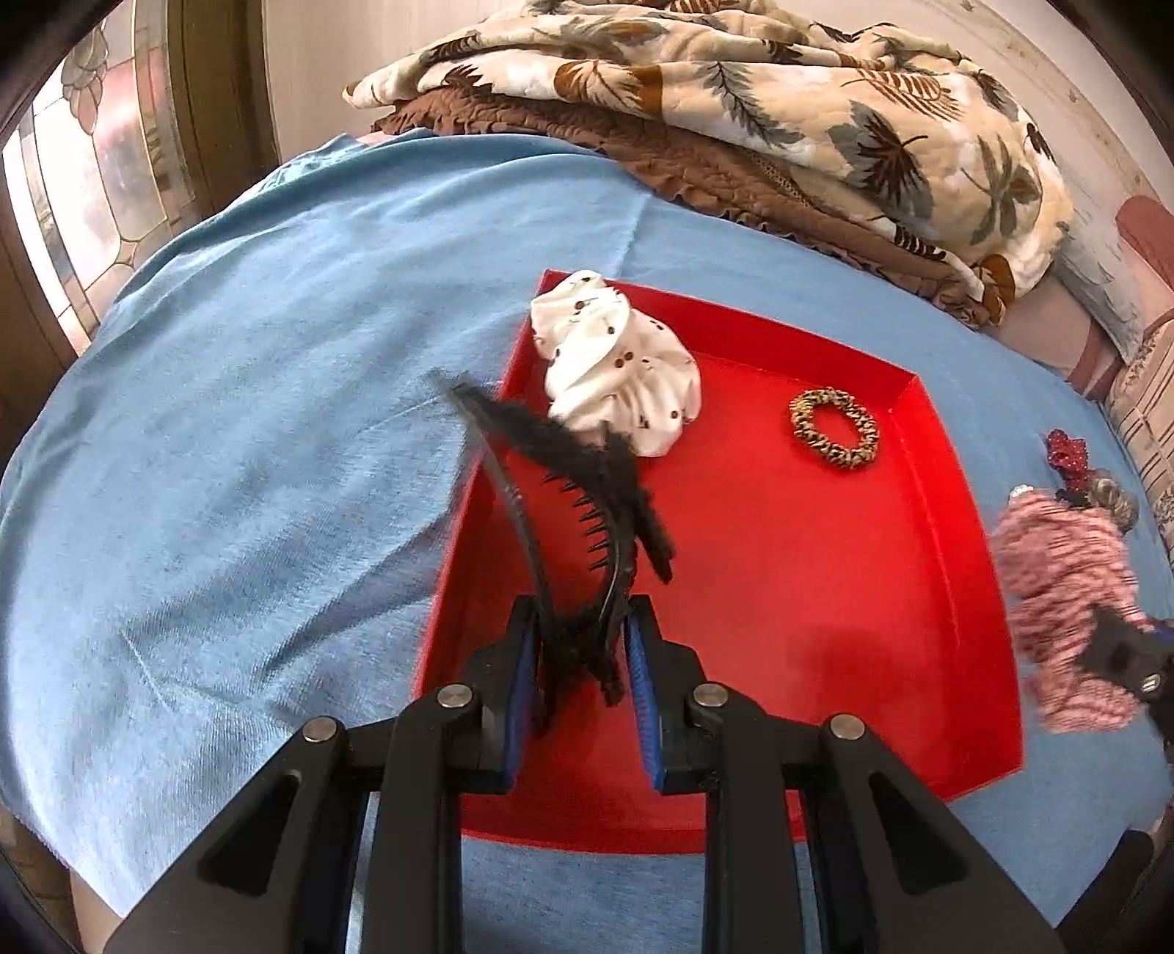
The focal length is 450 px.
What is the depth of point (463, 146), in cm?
34.7
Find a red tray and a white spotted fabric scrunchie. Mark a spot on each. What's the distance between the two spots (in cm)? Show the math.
Red tray: at (825, 591), depth ≈ 16.4 cm
White spotted fabric scrunchie: at (617, 369), depth ≈ 16.4 cm
Offset across the image ≈ 12.3 cm
Depth offset = 16.4 - 16.4 = 0.0 cm
Total distance = sqrt(offset across the image^2 + depth offset^2) = sqrt(12.3^2 + 0.0^2) = 12.3 cm
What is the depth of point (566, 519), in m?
0.168
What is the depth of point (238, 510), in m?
0.148
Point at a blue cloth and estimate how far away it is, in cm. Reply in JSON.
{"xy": [226, 505], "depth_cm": 14.8}
